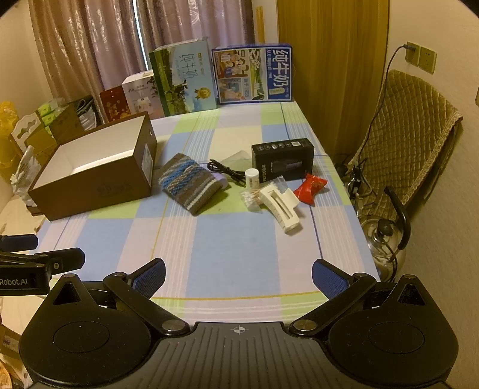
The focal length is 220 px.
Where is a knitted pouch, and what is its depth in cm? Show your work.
Position in the image: (189, 182)
Opposite edges: (174, 200), (202, 165)
Apparent span = √((202 − 174)² + (200 − 165)²) = 45 px
True span ≈ 9.6 cm
Depth = focal length × true span / apparent span = 220 × 9.6 / 45 = 46.9 cm
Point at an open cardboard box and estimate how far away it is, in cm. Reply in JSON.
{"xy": [96, 185], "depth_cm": 46.1}
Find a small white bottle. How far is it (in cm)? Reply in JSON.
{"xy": [252, 176], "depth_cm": 44.9}
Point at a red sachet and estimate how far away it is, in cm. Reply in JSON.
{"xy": [311, 185], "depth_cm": 44.1}
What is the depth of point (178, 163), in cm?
48.3
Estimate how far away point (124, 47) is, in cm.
99.9
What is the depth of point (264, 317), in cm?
29.6
